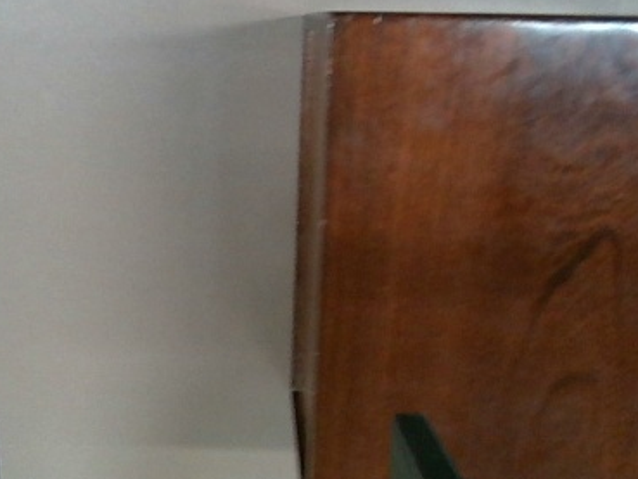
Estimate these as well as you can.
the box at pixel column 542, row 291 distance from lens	15.8 inches
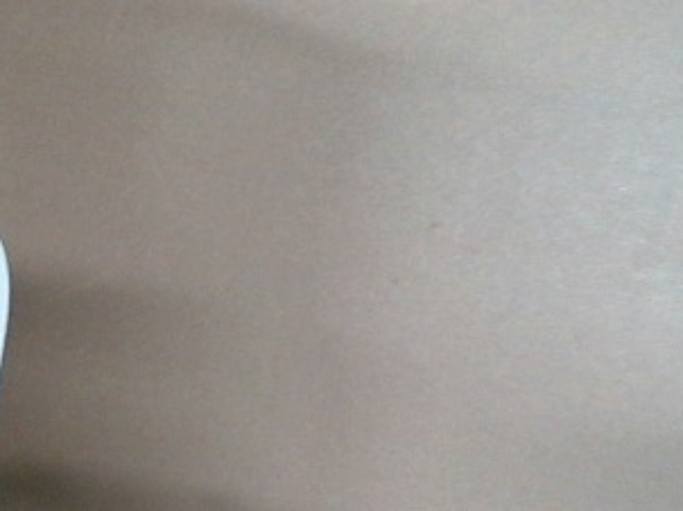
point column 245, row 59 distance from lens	10.6 inches
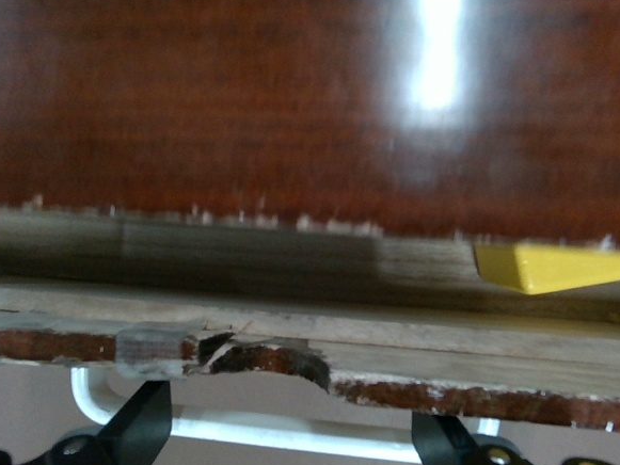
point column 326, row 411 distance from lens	11.8 inches
